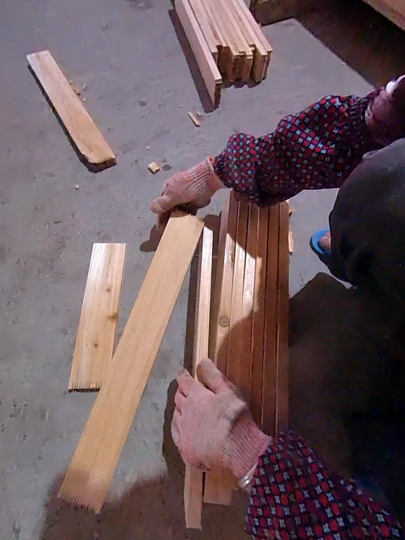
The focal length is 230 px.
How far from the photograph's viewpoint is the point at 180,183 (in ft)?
1.313

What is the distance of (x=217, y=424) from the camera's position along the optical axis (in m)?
0.297

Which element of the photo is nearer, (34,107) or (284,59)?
(34,107)

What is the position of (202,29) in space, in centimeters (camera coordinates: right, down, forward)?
(0.1, -67.5, 64.2)

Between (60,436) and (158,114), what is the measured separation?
29.54 inches

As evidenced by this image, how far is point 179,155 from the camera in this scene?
589mm

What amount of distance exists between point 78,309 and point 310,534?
45.3 centimetres

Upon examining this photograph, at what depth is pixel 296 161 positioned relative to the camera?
336mm

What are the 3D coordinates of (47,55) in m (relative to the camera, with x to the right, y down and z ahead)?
(-0.445, -0.617, 0.660)

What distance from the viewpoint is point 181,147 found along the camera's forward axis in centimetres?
59.9

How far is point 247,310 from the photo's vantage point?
0.389 m

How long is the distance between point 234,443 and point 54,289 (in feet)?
1.384

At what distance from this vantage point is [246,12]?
2.304 feet

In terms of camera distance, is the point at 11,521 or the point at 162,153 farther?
the point at 162,153

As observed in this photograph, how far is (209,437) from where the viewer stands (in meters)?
0.295

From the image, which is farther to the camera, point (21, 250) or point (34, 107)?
point (34, 107)

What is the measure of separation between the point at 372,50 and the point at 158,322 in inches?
40.49

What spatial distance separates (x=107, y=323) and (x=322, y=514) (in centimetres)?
38.6

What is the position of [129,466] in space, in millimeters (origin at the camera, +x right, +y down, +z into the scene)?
(-114, 310, 357)

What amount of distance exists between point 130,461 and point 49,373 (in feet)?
0.672

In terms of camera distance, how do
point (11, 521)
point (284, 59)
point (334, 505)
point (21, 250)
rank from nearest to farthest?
point (334, 505)
point (11, 521)
point (21, 250)
point (284, 59)

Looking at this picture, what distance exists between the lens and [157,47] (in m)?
0.727

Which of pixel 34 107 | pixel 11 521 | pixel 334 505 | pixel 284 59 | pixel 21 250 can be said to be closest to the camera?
pixel 334 505
